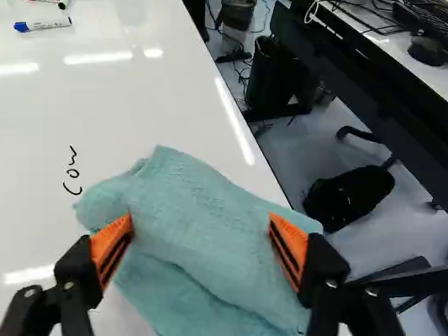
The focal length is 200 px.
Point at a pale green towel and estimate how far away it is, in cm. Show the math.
Position in the image: (199, 212)
Endpoints: (158, 334), (236, 186)
Size in pixels = sqrt((236 - 158)^2 + (334 - 186)^2) = 167 px
Physical size: about 14.9 cm
Depth = focal length * physical size / size in pixels = 200 * 14.9 / 167 = 17.8 cm
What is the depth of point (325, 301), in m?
0.100
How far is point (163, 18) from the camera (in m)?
0.475
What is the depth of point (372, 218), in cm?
106.0
